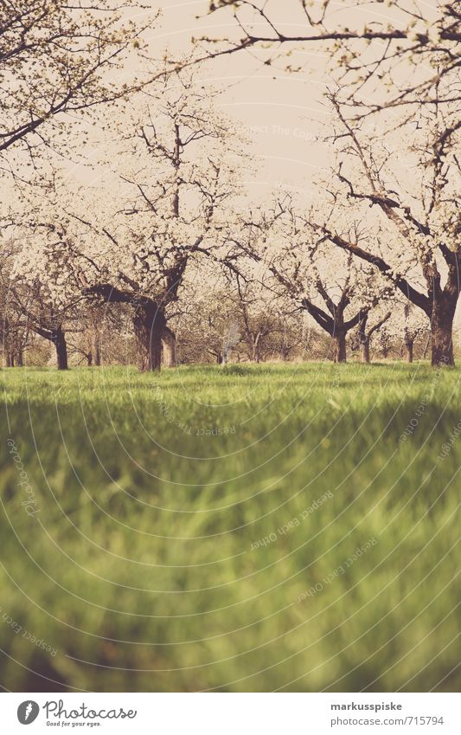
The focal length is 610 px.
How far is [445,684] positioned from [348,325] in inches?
1468

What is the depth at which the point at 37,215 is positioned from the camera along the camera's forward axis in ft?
85.6

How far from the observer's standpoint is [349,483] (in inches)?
122

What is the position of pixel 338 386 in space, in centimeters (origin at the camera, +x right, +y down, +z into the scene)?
(166, 29, 943)

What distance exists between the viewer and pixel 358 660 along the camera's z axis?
1685 mm

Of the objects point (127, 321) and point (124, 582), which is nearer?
point (124, 582)

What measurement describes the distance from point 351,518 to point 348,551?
39cm

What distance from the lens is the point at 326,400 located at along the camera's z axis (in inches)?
252

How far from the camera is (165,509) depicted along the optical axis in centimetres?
283

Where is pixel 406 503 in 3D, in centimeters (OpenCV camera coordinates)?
(80, 61, 279)

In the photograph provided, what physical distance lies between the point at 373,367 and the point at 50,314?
3350 centimetres

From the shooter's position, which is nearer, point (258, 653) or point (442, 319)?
point (258, 653)

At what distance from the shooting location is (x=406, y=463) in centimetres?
345

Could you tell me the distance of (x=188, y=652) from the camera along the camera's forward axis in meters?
1.75

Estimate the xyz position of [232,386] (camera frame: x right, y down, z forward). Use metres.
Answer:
(0.03, 0.31, 10.02)

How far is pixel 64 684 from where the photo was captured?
5.75 feet

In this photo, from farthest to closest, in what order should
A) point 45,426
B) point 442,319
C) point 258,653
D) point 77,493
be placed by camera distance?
point 442,319
point 45,426
point 77,493
point 258,653

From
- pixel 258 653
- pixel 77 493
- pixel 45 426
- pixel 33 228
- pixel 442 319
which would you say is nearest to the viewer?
pixel 258 653

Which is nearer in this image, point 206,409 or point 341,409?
point 341,409

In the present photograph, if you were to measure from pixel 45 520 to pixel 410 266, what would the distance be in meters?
22.7

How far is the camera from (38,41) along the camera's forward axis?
45.5ft

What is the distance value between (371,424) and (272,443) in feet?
3.04

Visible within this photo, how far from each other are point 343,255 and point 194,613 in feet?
112
